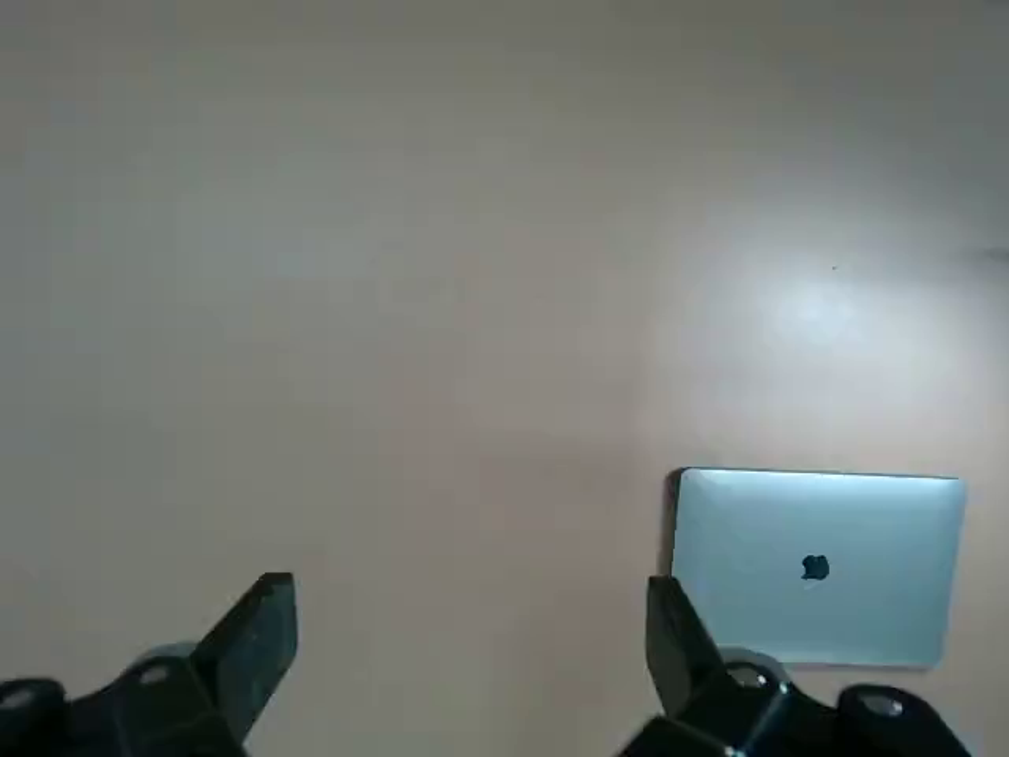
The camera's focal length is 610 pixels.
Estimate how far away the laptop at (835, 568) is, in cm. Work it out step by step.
Actual span ≈ 29.9 cm
Edge pixels: (672, 562), (952, 573)
Span in the image = √((952 − 672)² + (573 − 562)²) = 280 px
Depth = focal length × actual span / span in the image = 610 × 29.9 / 280 = 65.1 cm
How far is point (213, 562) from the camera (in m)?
0.64
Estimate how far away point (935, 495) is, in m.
0.63
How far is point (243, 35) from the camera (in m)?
0.57
